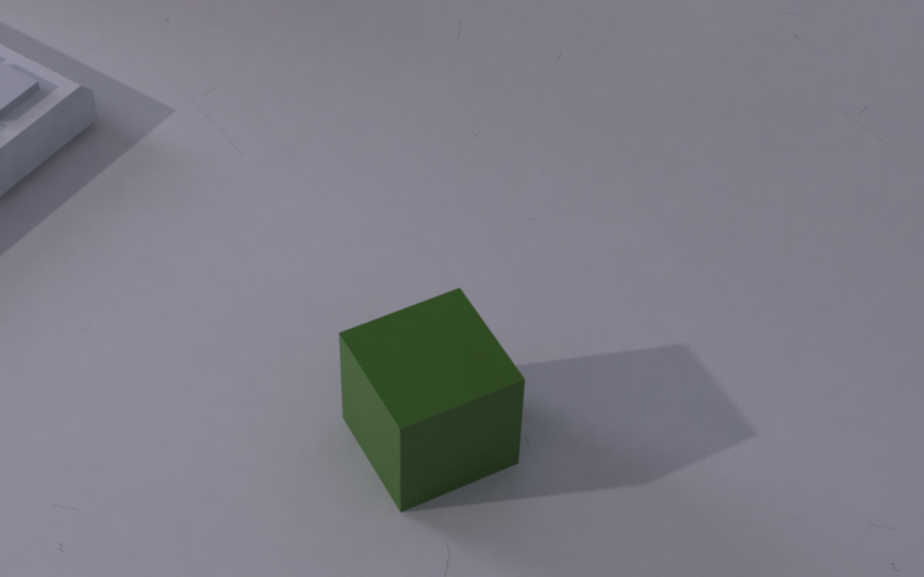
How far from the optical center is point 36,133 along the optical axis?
0.450 metres

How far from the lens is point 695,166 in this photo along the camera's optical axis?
18.31 inches

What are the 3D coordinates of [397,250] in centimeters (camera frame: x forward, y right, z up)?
(44.2, -1.6, 1.0)

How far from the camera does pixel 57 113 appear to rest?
0.455 m

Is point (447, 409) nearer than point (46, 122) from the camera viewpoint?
Yes

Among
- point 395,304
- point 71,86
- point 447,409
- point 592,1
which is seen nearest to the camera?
point 447,409

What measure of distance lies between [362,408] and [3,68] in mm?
150

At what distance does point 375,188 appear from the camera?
457mm

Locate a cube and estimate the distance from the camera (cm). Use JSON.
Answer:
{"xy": [431, 398], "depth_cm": 37.1}

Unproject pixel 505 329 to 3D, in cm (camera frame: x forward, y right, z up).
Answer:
(42.4, 1.1, -1.0)

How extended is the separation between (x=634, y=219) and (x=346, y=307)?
0.261ft

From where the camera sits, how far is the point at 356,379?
0.382 meters

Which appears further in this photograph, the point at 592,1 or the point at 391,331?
the point at 592,1

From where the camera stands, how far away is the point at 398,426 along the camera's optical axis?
36.5 cm

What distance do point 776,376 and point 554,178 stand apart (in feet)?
0.275

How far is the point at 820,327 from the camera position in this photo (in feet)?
1.401

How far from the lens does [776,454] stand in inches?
15.76

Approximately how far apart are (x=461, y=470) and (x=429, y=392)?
25 mm
